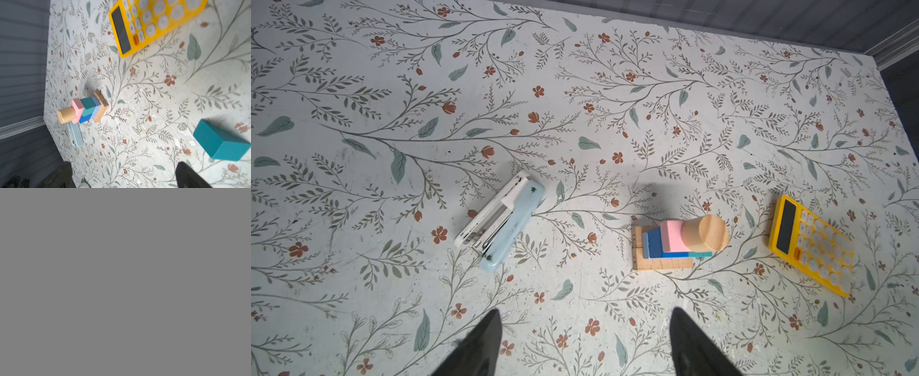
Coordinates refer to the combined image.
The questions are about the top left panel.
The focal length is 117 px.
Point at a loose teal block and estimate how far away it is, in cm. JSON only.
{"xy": [221, 143], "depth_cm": 13.7}
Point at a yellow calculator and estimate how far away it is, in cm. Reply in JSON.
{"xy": [145, 23], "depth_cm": 17.9}
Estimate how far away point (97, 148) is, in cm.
39.1
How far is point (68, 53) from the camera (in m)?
0.380
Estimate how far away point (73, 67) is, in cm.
37.9
